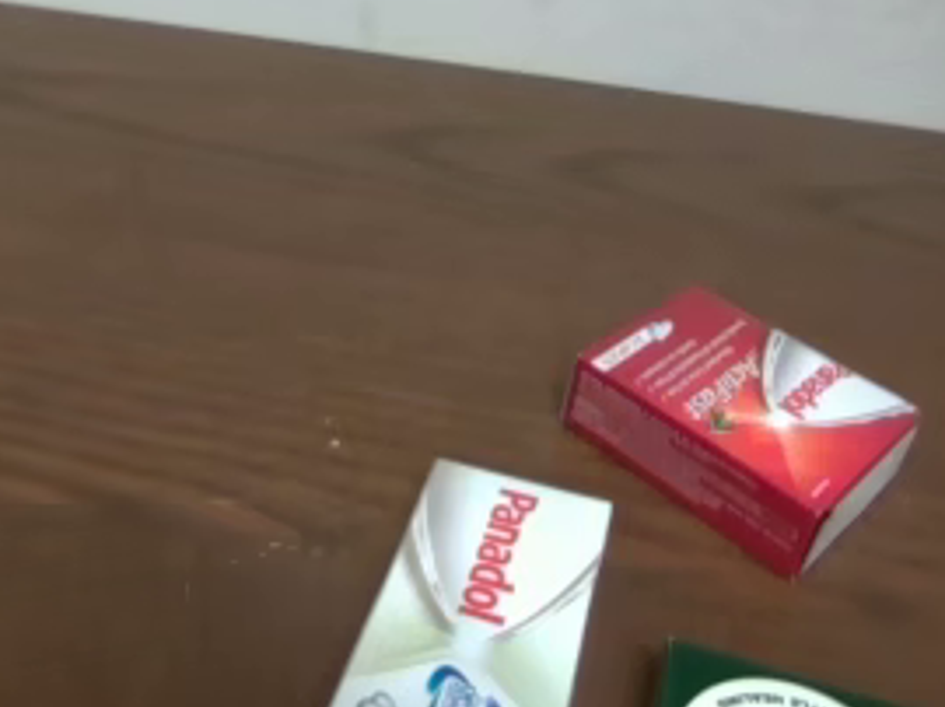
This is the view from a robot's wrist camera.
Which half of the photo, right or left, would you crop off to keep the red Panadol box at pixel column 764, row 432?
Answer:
Left
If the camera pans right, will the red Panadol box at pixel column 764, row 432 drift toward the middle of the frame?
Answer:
Yes
